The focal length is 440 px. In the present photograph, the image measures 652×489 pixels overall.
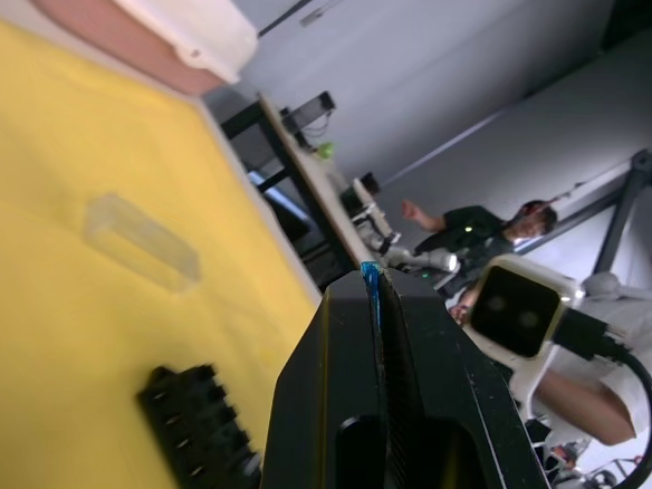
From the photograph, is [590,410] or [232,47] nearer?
[232,47]

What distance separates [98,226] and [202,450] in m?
0.157

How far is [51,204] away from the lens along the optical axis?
0.872 feet

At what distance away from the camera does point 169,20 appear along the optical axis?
0.493 metres

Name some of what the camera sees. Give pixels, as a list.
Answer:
- clear cover (142, 241)
- person (498, 223)

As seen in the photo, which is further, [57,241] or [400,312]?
[57,241]

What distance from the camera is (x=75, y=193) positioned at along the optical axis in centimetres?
29.1

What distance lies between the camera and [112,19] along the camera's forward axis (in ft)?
1.469

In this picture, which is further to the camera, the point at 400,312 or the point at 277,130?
the point at 277,130

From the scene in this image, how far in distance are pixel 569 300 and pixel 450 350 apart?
17.6cm

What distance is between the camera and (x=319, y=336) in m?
0.072

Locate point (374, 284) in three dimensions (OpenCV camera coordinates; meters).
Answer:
(0.010, 0.008, 0.092)

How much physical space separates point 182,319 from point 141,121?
0.238 m

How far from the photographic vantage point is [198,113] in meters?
0.646

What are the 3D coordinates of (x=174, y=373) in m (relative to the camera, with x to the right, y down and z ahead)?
(-0.089, 0.075, 0.257)

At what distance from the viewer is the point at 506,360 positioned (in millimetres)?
228

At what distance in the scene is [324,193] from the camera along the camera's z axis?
1.464 meters

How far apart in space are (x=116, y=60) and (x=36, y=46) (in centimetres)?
13.9
